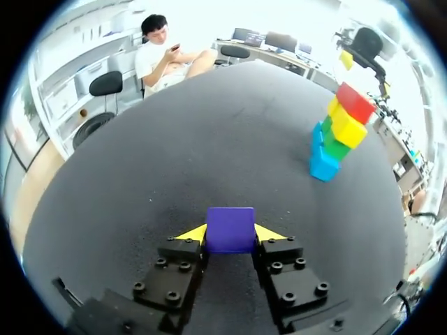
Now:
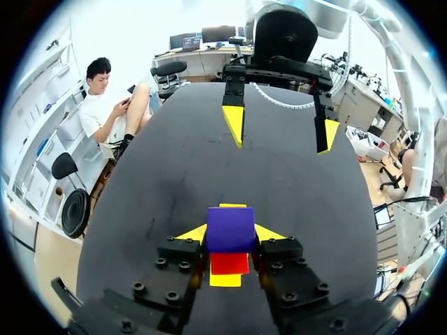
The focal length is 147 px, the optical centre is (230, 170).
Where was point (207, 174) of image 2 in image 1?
[293, 106]
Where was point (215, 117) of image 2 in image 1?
[291, 85]
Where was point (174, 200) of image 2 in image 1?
[266, 107]
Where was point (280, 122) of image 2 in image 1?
hidden
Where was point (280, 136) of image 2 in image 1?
hidden
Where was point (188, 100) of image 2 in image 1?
[265, 68]
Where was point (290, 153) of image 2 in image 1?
hidden
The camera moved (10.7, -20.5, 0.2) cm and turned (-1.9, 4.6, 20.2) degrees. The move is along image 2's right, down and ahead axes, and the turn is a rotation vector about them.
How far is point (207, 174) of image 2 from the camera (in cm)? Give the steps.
Same point in image 1: (293, 106)
Lens distortion: too large to triangulate
Depth by eye ~ 29.8 cm
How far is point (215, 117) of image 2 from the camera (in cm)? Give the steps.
Same point in image 1: (291, 85)
Lens distortion: too large to triangulate
Depth by eye ~ 41.5 cm
